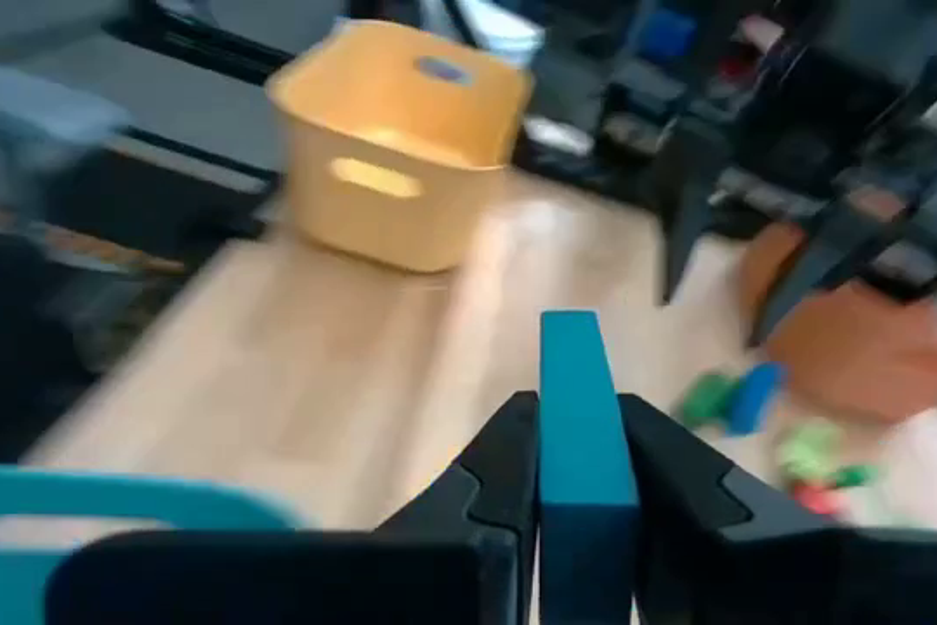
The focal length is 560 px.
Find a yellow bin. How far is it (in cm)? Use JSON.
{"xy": [399, 103], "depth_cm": 64.4}
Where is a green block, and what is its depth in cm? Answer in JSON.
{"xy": [708, 396], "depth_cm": 46.8}
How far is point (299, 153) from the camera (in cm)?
41.7
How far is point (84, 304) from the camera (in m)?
0.306
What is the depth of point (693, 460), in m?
0.074
